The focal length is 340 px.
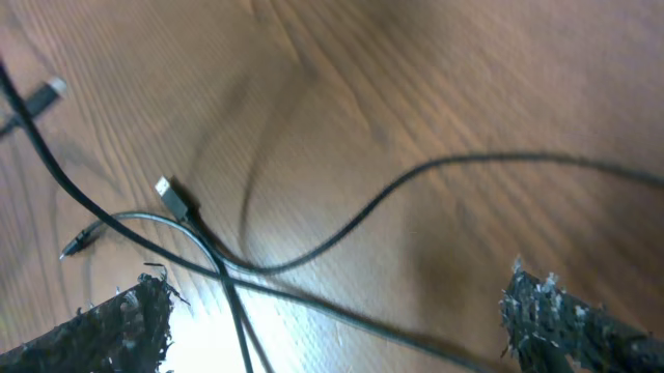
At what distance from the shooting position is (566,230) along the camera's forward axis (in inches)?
8.02

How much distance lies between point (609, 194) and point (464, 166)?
0.282 ft

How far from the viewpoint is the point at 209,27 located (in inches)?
12.21

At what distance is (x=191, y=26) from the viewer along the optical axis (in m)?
0.315

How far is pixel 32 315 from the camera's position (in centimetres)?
26.2

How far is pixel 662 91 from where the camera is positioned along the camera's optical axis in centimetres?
21.6

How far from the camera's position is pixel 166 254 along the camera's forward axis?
0.253 m

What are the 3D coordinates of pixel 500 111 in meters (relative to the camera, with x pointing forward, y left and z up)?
(0.233, -0.119, 0.051)

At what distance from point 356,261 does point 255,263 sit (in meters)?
0.071

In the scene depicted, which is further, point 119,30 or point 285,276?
point 119,30

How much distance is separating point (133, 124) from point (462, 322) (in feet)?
0.991

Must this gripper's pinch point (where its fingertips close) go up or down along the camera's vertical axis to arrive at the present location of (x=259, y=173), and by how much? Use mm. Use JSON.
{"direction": "up", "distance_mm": 44}

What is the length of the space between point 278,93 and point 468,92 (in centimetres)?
14.5

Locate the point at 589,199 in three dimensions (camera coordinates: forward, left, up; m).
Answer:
(0.206, -0.161, -0.009)

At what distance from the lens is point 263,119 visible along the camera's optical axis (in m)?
0.270

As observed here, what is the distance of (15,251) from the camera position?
283 millimetres

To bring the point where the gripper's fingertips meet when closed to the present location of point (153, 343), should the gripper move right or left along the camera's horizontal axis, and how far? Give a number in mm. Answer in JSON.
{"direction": "left", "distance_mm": 46}

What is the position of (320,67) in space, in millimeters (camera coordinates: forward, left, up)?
(273, 7, 95)

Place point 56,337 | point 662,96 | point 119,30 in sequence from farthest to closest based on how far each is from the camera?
point 119,30 > point 662,96 > point 56,337

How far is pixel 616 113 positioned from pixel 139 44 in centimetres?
39.6

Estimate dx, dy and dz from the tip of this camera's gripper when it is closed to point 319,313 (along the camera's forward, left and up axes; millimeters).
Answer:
(124, 6, -49)

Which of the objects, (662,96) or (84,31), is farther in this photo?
(84,31)

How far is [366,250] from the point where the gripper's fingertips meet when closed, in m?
0.132

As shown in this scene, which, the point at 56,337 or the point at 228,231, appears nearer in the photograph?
the point at 56,337

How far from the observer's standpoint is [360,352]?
20.8 cm

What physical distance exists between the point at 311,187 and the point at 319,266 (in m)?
0.057

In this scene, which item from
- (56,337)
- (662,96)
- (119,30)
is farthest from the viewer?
(119,30)
